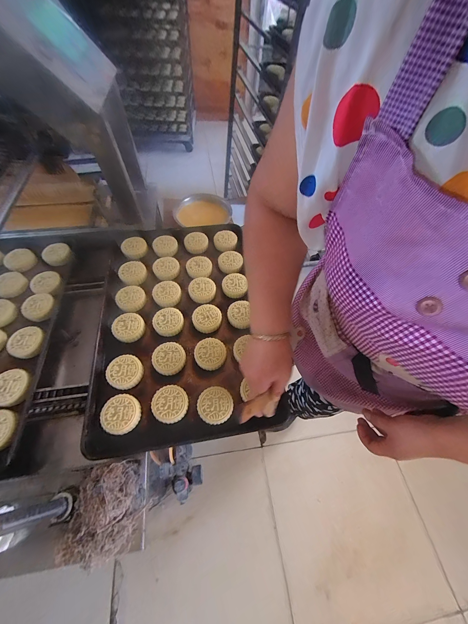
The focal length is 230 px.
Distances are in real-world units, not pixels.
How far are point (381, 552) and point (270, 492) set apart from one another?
0.457 m

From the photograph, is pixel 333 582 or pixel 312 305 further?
pixel 333 582

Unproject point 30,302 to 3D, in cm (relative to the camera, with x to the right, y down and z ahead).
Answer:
(-50.4, -2.3, 57.9)

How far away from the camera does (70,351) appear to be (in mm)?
568

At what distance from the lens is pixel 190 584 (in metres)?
0.827

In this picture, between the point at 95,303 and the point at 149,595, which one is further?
the point at 149,595

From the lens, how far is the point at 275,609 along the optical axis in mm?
799

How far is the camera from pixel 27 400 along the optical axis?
1.574ft

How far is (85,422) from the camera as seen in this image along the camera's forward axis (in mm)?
451

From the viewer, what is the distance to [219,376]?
1.728ft

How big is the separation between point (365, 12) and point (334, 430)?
1.265 meters

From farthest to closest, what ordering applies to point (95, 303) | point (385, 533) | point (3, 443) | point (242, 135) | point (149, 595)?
point (242, 135)
point (385, 533)
point (149, 595)
point (95, 303)
point (3, 443)

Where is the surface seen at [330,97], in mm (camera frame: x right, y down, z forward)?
(74, -165, 180)

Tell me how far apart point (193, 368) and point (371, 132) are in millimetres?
486

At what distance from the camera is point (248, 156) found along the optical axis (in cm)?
167.4

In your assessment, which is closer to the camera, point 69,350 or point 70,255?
point 69,350

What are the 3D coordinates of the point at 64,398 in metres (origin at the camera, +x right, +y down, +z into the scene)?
(-0.356, 0.183, 0.492)

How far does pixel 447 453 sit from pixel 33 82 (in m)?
1.147

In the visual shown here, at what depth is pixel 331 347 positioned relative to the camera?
495mm

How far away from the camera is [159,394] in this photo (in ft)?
1.572

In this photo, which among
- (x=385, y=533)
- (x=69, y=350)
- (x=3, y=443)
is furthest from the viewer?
(x=385, y=533)

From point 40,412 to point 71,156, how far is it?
695 mm

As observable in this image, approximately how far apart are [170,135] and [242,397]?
270.9 cm
